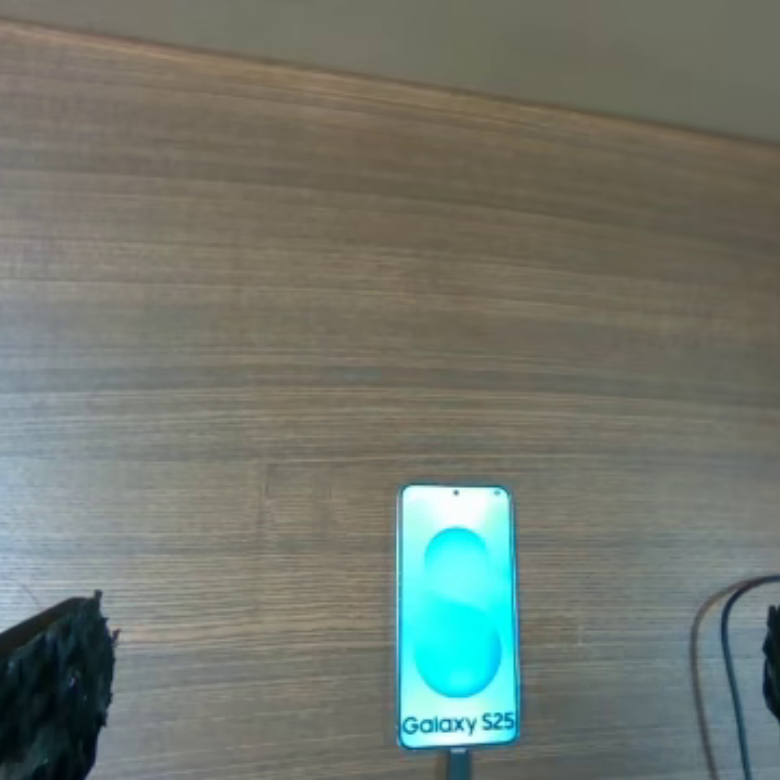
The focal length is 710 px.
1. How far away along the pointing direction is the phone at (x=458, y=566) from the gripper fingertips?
25.6 cm
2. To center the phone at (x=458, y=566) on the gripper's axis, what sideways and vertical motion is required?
0.4 cm to the right and 20.2 cm down
